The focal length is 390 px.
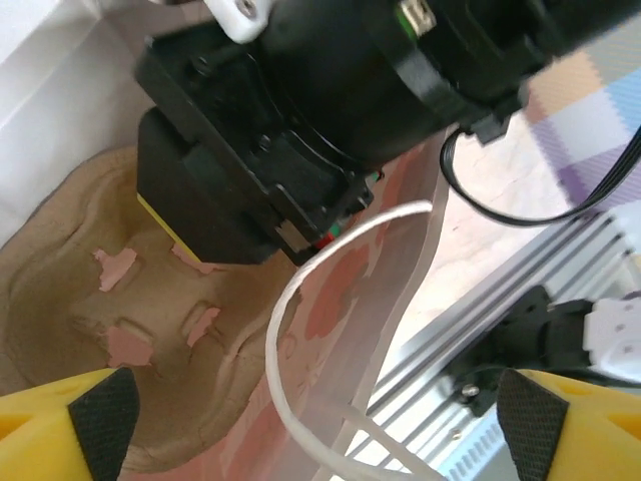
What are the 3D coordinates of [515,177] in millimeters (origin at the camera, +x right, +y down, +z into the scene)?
(287, -91, 560)

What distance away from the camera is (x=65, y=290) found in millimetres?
148

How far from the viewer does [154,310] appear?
175mm

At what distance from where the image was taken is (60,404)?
0.237 feet

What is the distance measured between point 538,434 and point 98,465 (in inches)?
3.53

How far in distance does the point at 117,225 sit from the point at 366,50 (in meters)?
0.123

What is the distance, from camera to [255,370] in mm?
160

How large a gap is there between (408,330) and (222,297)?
0.309 metres

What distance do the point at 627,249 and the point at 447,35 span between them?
0.726 m

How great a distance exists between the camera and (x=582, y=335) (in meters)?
0.358

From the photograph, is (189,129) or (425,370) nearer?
(189,129)

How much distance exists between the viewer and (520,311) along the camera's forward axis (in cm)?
50.3

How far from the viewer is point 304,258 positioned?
114 mm

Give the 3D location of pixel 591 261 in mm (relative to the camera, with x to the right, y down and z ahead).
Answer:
(418, 29, 588)

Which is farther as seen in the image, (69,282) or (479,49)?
(69,282)

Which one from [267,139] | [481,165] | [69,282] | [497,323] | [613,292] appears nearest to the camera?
[267,139]

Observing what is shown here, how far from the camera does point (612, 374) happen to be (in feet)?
1.080

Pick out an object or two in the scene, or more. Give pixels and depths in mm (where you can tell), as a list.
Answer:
- aluminium rail (521,271): 532 mm
- brown moulded-pulp carrier (90,302): 159 mm
- white cord handle (288,293)
